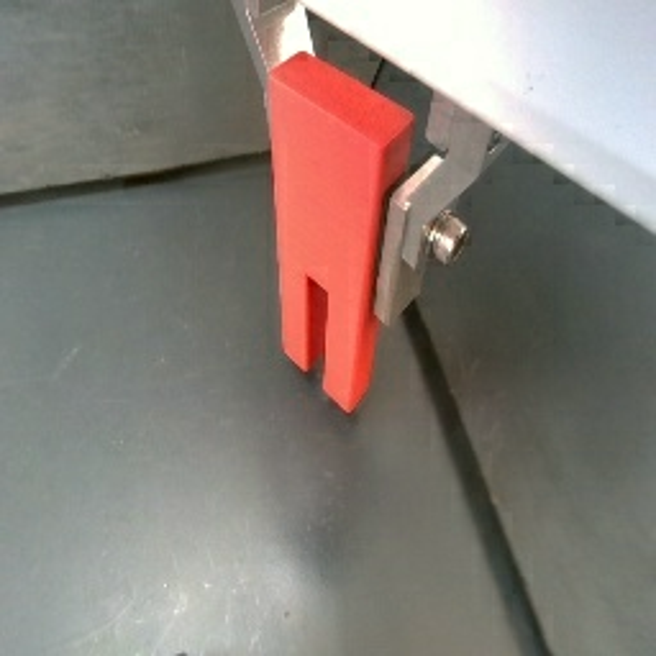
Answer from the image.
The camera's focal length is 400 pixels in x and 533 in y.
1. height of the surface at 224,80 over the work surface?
1.3 inches
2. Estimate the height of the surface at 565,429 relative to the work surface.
1.4 inches
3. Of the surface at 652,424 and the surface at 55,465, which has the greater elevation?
the surface at 652,424
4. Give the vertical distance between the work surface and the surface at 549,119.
5.4 inches
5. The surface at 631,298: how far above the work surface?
2.4 inches
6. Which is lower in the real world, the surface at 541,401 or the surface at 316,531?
the surface at 316,531
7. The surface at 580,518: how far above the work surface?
1.2 inches
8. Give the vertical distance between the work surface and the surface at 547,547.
0.8 inches
